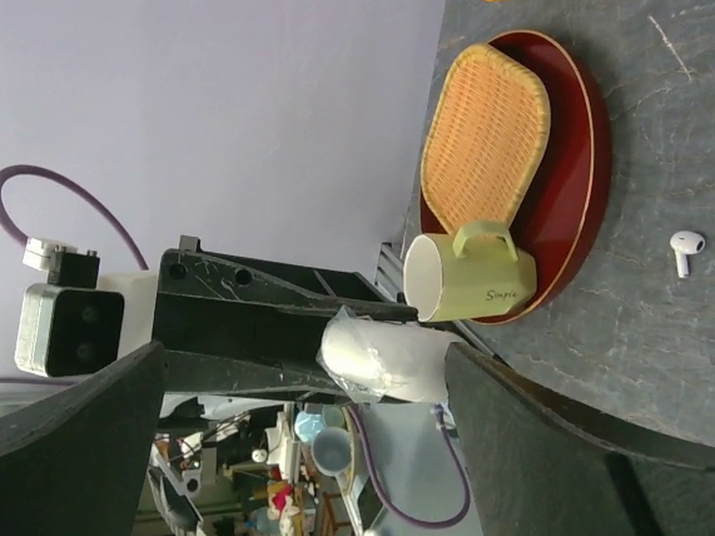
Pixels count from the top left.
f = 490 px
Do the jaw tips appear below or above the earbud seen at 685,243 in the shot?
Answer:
below
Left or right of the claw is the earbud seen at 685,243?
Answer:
right
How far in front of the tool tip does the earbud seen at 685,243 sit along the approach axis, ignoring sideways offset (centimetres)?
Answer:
14.8
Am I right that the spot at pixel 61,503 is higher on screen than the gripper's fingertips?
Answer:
no
